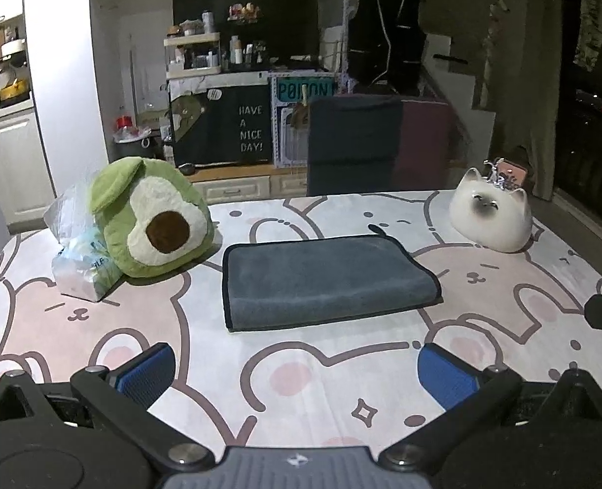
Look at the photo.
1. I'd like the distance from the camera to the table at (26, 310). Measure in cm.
45.9
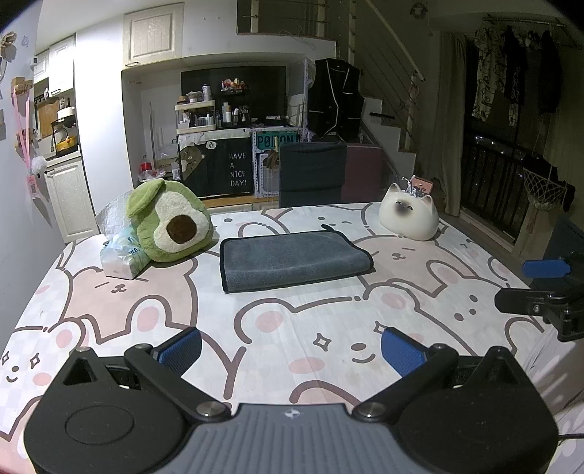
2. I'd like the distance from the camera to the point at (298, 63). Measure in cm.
181.6
